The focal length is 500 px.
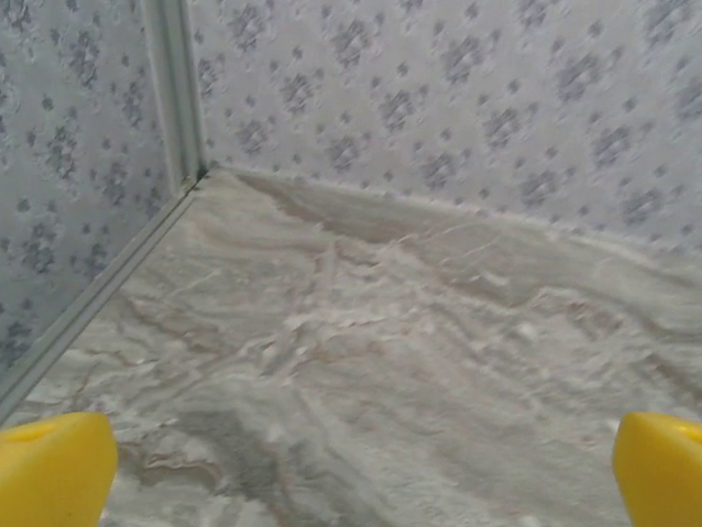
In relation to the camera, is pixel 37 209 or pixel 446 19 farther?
pixel 446 19

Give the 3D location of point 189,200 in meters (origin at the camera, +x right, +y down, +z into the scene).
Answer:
(-0.176, -0.068, 0.544)

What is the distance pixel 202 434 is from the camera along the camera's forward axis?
34.0cm

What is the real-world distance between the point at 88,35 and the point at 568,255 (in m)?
0.516

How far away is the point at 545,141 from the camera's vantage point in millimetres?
533

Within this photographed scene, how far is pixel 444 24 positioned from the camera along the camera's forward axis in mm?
489

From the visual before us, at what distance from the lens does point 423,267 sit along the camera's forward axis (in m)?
0.496

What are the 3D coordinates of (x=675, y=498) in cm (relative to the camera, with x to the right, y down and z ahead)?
(5.0, 3.6, 7.8)

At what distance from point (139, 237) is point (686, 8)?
0.551 metres

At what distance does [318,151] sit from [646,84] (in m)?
0.352

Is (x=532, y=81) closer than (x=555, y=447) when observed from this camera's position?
No

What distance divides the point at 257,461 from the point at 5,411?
179 millimetres

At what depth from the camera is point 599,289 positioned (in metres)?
0.493

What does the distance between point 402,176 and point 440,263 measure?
0.473 ft

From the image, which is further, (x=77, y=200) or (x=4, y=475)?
(x=77, y=200)

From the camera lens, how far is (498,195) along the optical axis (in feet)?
1.915

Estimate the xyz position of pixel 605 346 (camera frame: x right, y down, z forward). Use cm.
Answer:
(22.2, 7.2, 43.7)

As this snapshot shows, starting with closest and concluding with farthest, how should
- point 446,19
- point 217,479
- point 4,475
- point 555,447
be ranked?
point 4,475 → point 217,479 → point 555,447 → point 446,19

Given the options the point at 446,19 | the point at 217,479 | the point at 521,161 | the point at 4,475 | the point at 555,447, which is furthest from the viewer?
the point at 521,161

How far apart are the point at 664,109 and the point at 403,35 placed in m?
0.268

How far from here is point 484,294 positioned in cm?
47.5

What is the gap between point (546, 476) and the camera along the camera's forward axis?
0.342m

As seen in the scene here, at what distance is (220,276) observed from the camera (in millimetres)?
459
